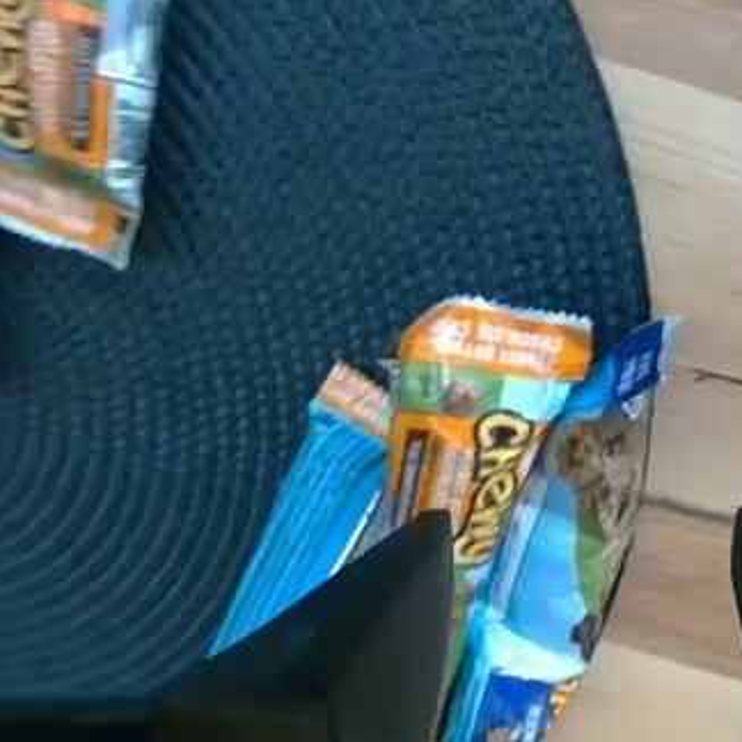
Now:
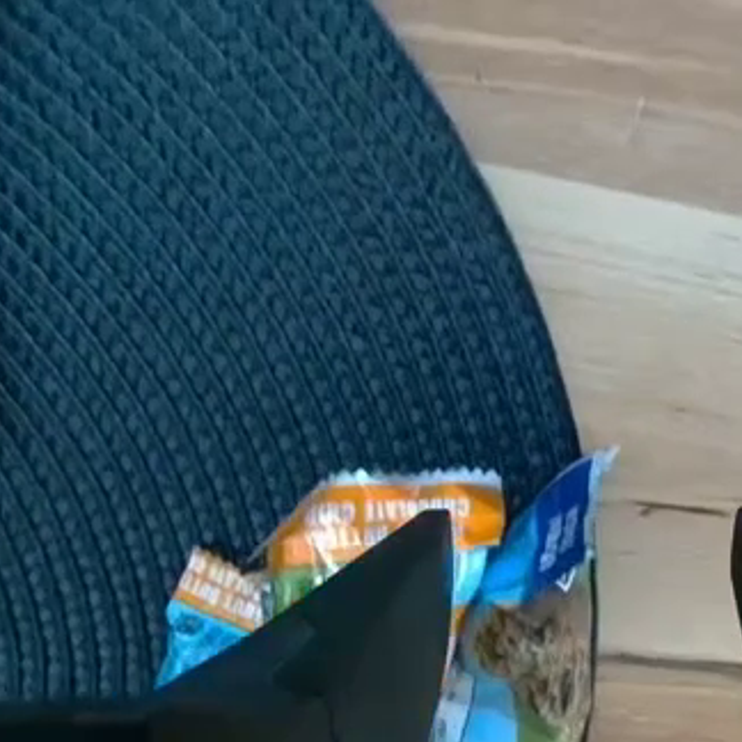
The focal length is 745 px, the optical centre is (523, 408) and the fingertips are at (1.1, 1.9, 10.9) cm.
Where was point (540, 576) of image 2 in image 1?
[617, 399]
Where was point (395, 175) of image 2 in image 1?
[525, 61]
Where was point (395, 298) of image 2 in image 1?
[512, 168]
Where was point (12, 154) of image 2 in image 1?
[220, 16]
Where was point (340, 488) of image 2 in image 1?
[460, 308]
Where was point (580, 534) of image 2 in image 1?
[654, 369]
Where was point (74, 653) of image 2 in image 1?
[219, 438]
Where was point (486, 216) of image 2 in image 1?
[597, 105]
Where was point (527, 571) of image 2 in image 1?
[606, 396]
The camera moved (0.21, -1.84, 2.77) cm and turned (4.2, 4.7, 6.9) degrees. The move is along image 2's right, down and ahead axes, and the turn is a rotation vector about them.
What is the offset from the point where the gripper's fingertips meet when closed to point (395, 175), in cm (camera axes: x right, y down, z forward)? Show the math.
In image 1: (525, 61)
Lens distortion: small
With the camera's turn undone = (525, 61) rotated by (-4.2, -4.7, -6.9) degrees = (427, 129)
Shift in y = 129 - 175 = -46 px
Pixels from centre = 129 - 408 = -279 px
Depth = (focal length × move down - pixels from centre × move ahead) / shift = (745 × (-1.84) - (-279) × 2.77) / (-46) = (-1370.8 - (-772.83)) / (-46) = -597.97 / (-46) = 13.0 cm
Right of the camera = (x - centre x) × depth / focal length = (395 - 523) × 13.0 / 745 = -2.2 cm
Down from the camera = (y - centre y) × depth / focal length = (175 - 408) × 13.0 / 745 = -4.1 cm
From the fingertips = (right, down, depth) - fingertips = (-2.2, -4.1, 13.0) - (1.1, 1.9, 10.9) = (-3.3, -6.0, 2.1) cm
Would closing now pinch that exact spot? no
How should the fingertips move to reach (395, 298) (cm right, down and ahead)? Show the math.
In image 1: (512, 168)
Lens distortion: small
With the camera's turn undone = (512, 168) rotated by (-4.2, -4.7, -6.9) degrees = (426, 232)
Shift in y = 232 - 298 = -66 px
Pixels from centre = 232 - 408 = -176 px
Depth = (focal length × move down - pixels from centre × move ahead) / shift = (745 × (-1.84) - (-176) × 2.77) / (-66) = (-1370.8 - (-487.52)) / (-66) = -883.28 / (-66) = 13.4 cm
Right of the camera = (x - centre x) × depth / focal length = (395 - 523) × 13.4 / 745 = -2.3 cm
Down from the camera = (y - centre y) × depth / focal length = (298 - 408) × 13.4 / 745 = -2.0 cm
From the fingertips = (right, down, depth) - fingertips = (-2.3, -2.0, 13.4) - (1.1, 1.9, 10.9) = (-3.4, -3.9, 2.5) cm
Would closing now pinch that exact spot? no
